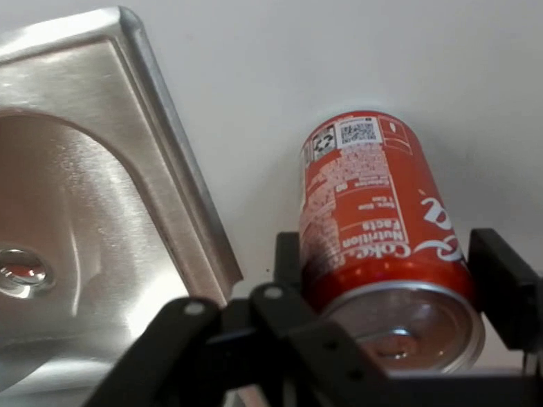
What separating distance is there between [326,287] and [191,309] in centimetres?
3.9

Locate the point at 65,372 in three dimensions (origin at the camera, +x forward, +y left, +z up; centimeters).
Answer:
(46.4, 18.5, -15.3)

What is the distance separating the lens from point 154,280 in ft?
1.276

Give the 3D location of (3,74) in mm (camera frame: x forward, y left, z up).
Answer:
(219, 112, 54)

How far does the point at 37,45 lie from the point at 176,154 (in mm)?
70

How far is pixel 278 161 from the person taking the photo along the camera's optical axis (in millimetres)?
239

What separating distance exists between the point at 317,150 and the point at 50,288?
305mm

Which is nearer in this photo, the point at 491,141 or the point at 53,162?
the point at 491,141

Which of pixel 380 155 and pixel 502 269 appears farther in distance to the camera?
pixel 380 155

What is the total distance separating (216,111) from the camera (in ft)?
0.743

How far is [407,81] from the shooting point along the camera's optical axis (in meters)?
0.211

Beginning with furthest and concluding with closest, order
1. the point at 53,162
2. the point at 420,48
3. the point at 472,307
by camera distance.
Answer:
the point at 53,162
the point at 420,48
the point at 472,307

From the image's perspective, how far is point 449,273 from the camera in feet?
0.442

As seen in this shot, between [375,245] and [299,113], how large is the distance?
0.101m

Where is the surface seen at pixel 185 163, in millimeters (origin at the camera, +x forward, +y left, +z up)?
(234, 39, 18)

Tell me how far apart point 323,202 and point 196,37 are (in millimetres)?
93

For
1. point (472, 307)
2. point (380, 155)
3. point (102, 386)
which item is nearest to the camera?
point (102, 386)

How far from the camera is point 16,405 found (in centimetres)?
46.6

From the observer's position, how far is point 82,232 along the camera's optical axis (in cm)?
36.7

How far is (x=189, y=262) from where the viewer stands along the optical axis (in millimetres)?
270

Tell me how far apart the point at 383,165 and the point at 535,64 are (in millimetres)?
89

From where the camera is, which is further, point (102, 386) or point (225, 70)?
point (225, 70)

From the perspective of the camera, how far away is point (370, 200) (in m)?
0.154
